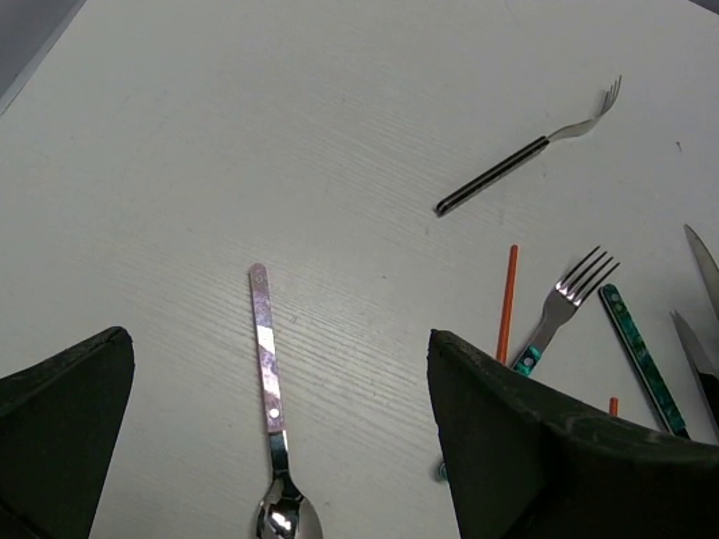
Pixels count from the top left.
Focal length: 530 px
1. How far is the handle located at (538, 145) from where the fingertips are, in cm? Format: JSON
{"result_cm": 36.9}
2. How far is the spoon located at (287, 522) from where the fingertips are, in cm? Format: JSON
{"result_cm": 20.6}
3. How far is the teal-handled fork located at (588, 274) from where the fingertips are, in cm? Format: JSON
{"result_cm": 35.5}
